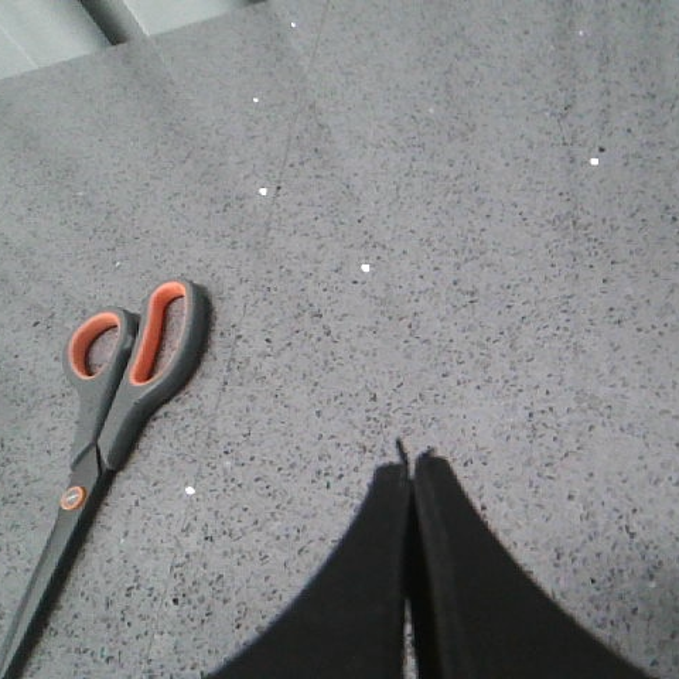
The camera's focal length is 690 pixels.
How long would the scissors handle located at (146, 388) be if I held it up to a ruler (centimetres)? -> 9.1 cm
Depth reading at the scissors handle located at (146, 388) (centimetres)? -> 32.2 cm
